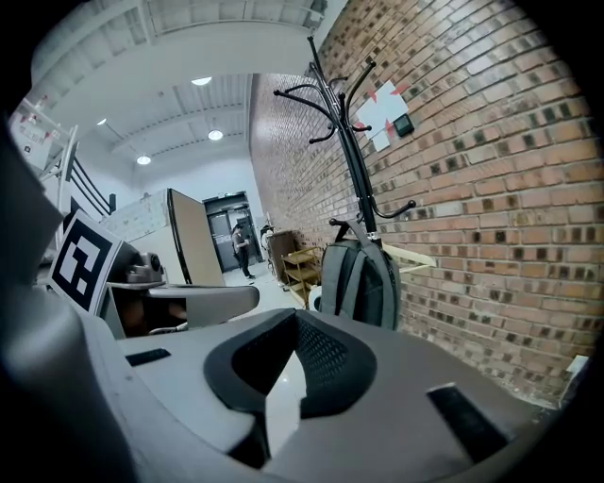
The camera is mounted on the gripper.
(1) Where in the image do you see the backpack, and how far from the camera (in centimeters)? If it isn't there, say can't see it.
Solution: (360,277), 31.7 cm
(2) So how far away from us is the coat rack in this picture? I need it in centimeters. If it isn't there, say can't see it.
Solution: 39.1 cm
